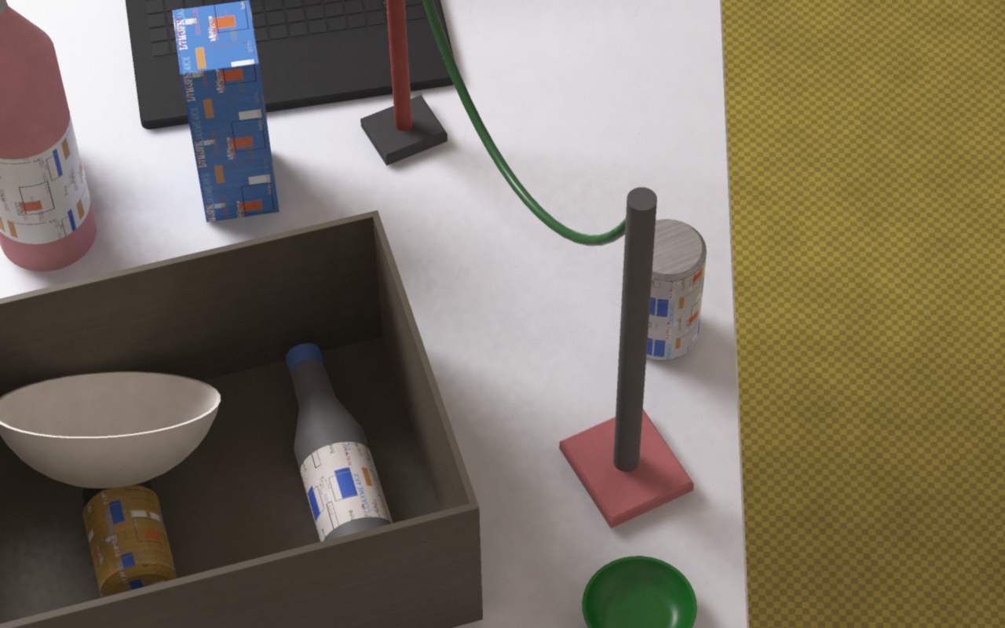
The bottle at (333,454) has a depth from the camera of 1.9 m.
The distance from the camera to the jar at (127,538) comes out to 1.9 m.
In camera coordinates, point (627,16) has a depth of 2.3 m.
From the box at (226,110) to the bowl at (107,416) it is 0.3 m.
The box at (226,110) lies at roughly 2.0 m from the camera.
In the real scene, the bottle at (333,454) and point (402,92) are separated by 0.4 m, point to point.
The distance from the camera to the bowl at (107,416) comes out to 2.0 m.
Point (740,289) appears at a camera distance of 3.0 m.
